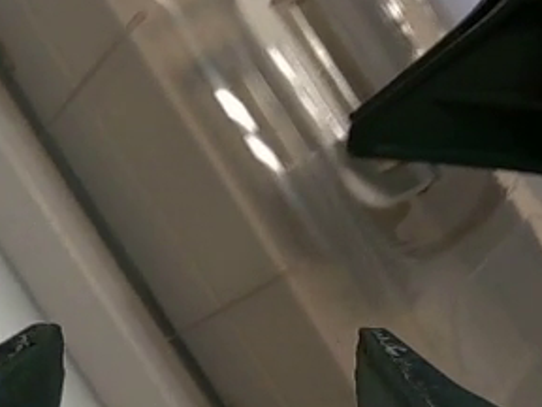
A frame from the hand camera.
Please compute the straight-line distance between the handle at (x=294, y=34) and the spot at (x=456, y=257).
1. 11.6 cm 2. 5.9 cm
1.
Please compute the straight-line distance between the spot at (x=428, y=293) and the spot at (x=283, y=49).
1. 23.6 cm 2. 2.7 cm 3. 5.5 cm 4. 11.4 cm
4.
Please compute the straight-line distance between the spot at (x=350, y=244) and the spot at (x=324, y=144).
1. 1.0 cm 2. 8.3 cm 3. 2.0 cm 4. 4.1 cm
4.
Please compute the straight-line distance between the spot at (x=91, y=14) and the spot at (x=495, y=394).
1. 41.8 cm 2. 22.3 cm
2.
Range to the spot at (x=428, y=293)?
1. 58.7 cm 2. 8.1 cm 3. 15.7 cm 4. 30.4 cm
4.
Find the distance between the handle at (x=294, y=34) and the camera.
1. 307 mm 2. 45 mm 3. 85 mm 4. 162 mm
1.
